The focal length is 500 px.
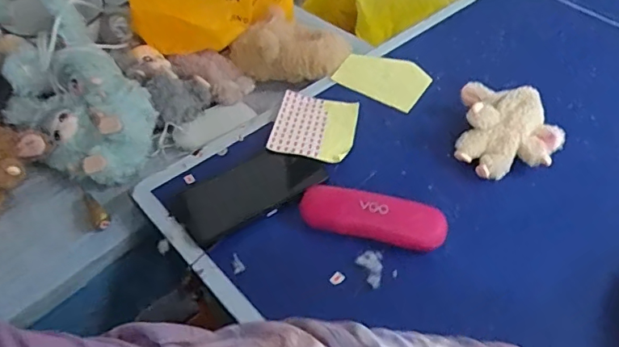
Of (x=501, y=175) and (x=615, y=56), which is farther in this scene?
(x=615, y=56)

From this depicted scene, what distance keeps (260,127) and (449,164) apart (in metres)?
0.236

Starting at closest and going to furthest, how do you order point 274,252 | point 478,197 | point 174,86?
point 274,252
point 478,197
point 174,86

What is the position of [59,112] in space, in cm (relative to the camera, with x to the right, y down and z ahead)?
(-29.8, -7.3, 59.6)

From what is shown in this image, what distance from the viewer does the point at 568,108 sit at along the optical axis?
0.667 metres

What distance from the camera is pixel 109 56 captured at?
62.6 cm

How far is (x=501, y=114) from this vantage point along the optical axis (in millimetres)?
588

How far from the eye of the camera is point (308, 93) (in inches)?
26.65

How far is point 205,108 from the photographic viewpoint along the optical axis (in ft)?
2.229

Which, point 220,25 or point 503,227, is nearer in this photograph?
point 503,227

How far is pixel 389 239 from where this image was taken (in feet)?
1.693

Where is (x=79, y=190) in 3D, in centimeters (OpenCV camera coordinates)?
(-27.2, 2.1, 59.3)

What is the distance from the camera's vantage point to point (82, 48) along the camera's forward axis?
610 millimetres

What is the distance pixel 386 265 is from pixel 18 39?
0.538m

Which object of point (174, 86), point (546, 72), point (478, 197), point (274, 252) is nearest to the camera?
point (274, 252)

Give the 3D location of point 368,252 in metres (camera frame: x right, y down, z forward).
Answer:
(0.060, 0.081, 0.509)

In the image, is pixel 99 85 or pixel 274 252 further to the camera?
pixel 99 85

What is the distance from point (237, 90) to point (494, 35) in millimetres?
401

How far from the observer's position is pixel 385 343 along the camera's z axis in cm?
32.7

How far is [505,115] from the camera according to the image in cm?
58.8

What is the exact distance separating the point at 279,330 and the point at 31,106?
0.507 meters

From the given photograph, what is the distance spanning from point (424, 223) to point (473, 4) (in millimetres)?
469

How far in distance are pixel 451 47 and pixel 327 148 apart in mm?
299
